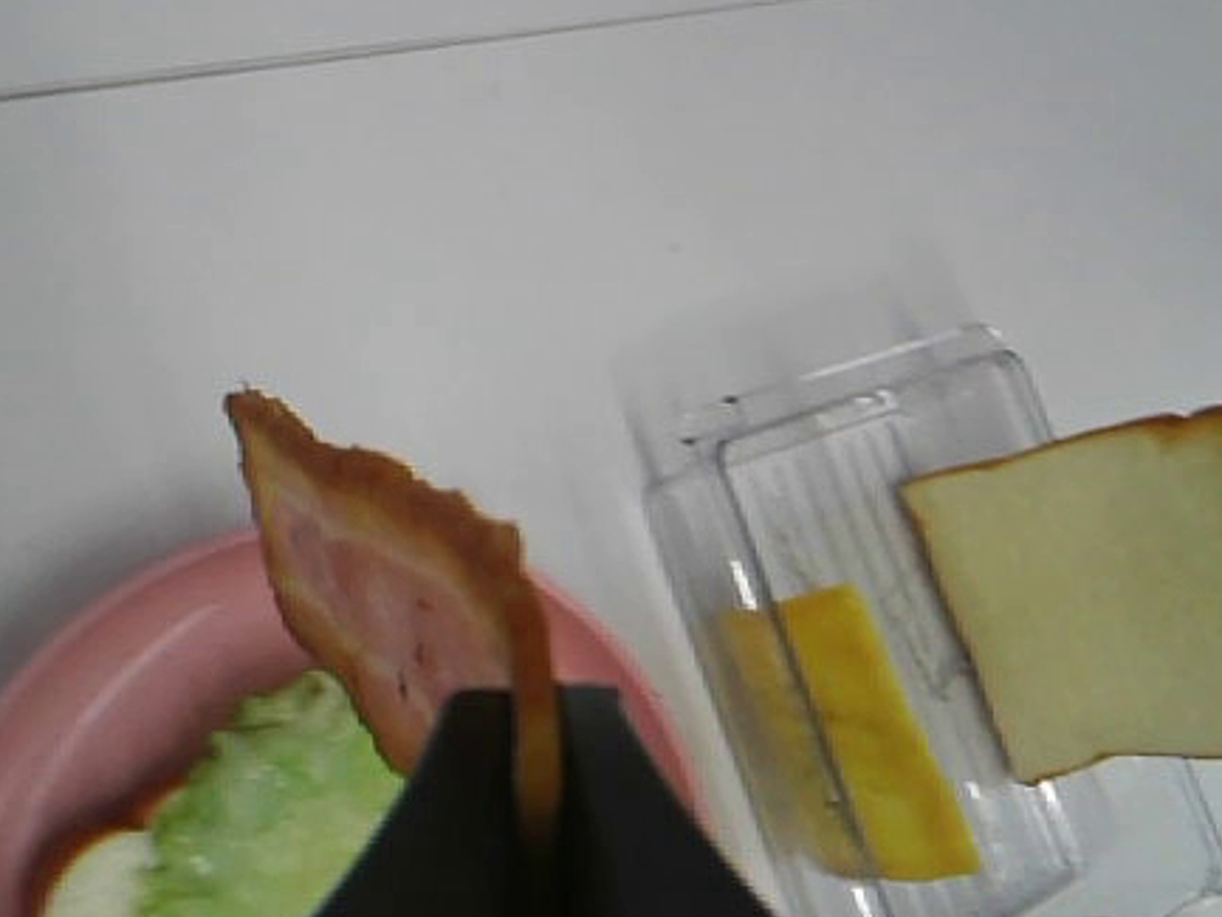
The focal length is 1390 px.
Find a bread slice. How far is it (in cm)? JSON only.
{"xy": [1158, 582], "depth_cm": 41.3}
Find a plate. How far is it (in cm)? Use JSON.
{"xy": [117, 703], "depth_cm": 34.8}
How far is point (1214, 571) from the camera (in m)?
0.397
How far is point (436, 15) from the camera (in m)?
0.457
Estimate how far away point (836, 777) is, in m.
0.388
